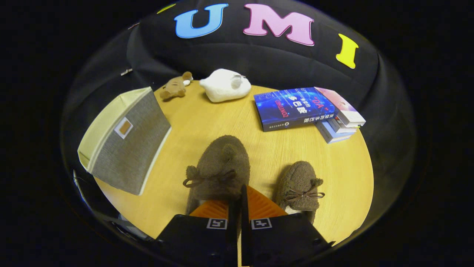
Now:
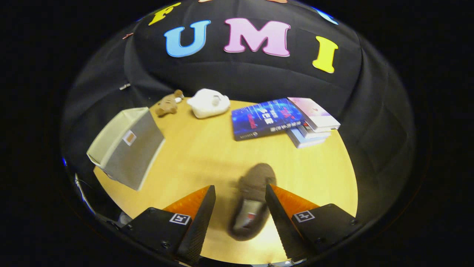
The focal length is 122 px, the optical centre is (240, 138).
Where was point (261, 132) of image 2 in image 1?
[293, 122]
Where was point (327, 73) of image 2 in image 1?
[349, 68]
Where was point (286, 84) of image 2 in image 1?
[309, 73]
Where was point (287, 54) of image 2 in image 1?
[312, 43]
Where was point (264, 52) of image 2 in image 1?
[288, 39]
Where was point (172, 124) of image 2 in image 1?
[181, 109]
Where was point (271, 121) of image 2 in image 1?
[305, 110]
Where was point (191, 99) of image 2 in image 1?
[205, 80]
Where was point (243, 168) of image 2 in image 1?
[274, 165]
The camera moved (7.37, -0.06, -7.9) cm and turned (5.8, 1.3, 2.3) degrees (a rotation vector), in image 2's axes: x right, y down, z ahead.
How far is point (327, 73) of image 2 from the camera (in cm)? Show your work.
Same point in image 1: (349, 68)
Lens distortion: too large to triangulate
Depth by eye ≈ 47.1 cm
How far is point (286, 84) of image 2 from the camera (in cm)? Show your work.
Same point in image 1: (309, 73)
Lens distortion: too large to triangulate
Depth by eye ≈ 60.6 cm
